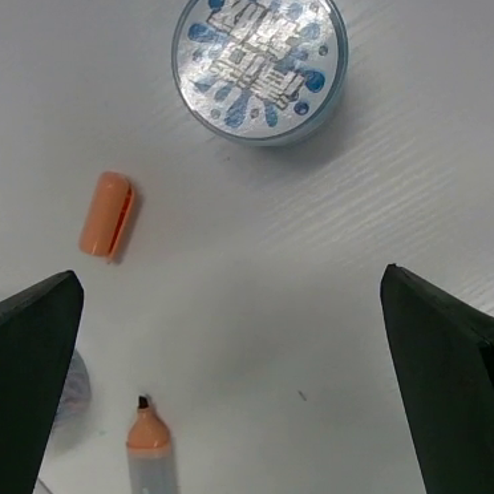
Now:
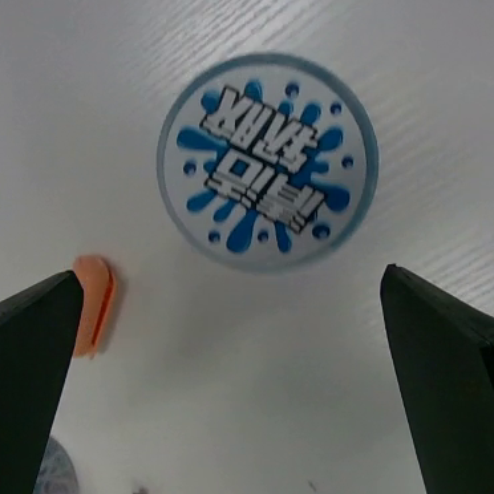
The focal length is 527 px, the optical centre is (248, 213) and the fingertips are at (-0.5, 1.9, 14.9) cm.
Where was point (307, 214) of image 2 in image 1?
[290, 94]
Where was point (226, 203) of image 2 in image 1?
[225, 86]
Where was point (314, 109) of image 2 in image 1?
[296, 8]
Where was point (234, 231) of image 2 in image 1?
[231, 109]
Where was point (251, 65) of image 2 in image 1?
out of view
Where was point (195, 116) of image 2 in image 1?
[204, 13]
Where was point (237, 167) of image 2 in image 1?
[235, 56]
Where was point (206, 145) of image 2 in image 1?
[211, 37]
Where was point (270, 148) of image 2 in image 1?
[261, 39]
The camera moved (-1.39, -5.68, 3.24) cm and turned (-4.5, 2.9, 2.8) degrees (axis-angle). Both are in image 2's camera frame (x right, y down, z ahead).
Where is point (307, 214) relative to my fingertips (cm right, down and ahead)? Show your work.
Same point in image 1: (290, 94)
Lens distortion: small
With the camera's turn undone = (290, 94) rotated by (4.5, -2.9, -2.8) degrees = (257, 49)
Disparity in y = 49 − 214 = -165 px
Pixels from centre = 49 − 213 = -164 px
Depth = (focal length × move down − pixels from centre × move ahead) ÷ disparity = (527 × (-5.68) − (-164) × 3.24) ÷ (-165) = (-2993.36 − (-531.36)) ÷ (-165) = -2462 ÷ (-165) = 14.9 cm
Right of the camera = (x − centre x) × depth ÷ focal length = (307 − 248) × 14.9 ÷ 527 = 1.7 cm
Down from the camera = (y − centre y) × depth ÷ focal length = (214 − 213) × 14.9 ÷ 527 = 0.0 cm
From the fingertips = (right, down, depth) − fingertips = (1.7, 0.0, 14.9) − (-0.5, 1.9, 14.9) = (2.2, -1.9, 0.0) cm
Between the fingers? maybe
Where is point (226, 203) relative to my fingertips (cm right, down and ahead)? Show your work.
Same point in image 1: (225, 86)
Lens distortion: small
With the camera's turn undone = (225, 86) rotated by (4.5, -2.9, -2.8) degrees = (190, 43)
Disparity in y = 43 − 203 = -160 px
Pixels from centre = 43 − 213 = -170 px
Depth = (focal length × move down − pixels from centre × move ahead) ÷ disparity = (527 × (-5.68) − (-170) × 3.24) ÷ (-160) = (-2993.36 − (-550.8)) ÷ (-160) = -2442.56 ÷ (-160) = 15.3 cm
Right of the camera = (x − centre x) × depth ÷ focal length = (226 − 248) × 15.3 ÷ 527 = -0.6 cm
Down from the camera = (y − centre y) × depth ÷ focal length = (203 − 213) × 15.3 ÷ 527 = -0.3 cm
From the fingertips = (right, down, depth) − fingertips = (-0.6, -0.3, 15.3) − (-0.5, 1.9, 14.9) = (-0.1, -2.2, 0.4) cm
Between the fingers? no
